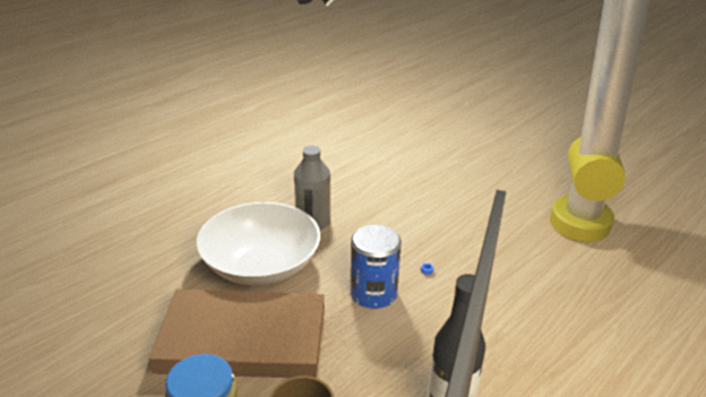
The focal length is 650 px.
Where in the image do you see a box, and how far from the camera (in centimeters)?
(242, 331), 89.7 centimeters

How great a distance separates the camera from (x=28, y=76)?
5.382 feet

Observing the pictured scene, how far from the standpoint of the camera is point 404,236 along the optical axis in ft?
3.706

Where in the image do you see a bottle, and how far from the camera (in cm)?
(312, 187), 108.8 cm

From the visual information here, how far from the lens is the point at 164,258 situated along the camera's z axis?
1073 millimetres

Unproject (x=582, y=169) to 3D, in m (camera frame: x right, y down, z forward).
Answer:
(0.377, -0.048, 1.052)

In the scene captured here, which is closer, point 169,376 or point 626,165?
point 169,376

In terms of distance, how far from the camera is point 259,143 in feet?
4.568

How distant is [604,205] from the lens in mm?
1159

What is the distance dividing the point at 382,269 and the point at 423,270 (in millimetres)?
133

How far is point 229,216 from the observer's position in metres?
1.091

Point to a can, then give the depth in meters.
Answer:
(375, 266), 0.926 meters

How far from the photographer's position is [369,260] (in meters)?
0.922

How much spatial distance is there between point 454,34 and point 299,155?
0.840 metres

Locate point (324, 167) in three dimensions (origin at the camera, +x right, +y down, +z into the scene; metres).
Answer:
(-0.048, -0.051, 1.095)

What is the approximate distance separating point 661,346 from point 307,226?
0.575m

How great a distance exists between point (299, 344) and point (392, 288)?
169 millimetres

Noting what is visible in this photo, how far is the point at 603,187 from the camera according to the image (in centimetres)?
106.4
